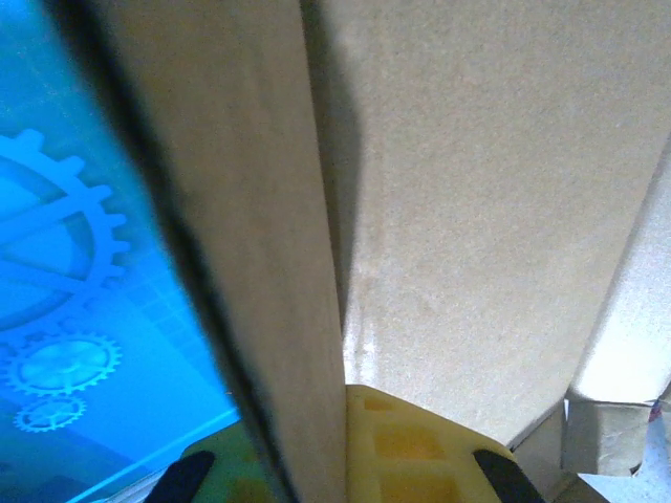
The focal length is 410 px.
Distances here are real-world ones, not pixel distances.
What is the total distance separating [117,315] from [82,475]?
15.13 inches

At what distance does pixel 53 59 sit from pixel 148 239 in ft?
0.641

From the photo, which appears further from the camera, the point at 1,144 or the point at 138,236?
the point at 138,236

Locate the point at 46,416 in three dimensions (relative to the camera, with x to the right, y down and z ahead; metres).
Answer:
(-0.397, 0.220, 0.555)

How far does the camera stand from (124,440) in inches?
26.70

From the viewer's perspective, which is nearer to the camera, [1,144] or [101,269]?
[1,144]

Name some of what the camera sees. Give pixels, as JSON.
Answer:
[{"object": "cardboard panel", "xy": [263, 232]}]

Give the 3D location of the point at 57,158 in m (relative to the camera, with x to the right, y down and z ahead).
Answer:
(-0.245, -0.085, 0.355)

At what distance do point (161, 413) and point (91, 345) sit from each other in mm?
224

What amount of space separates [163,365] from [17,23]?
1.493ft

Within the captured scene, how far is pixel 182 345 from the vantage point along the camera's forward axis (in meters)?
0.596

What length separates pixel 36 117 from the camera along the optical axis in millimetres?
327

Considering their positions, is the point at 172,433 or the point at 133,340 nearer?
the point at 133,340

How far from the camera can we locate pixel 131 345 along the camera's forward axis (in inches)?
21.49

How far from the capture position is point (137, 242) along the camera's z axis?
44.9 cm

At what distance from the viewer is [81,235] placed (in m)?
0.412

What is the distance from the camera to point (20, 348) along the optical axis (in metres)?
0.465

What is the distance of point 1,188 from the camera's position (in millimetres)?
349
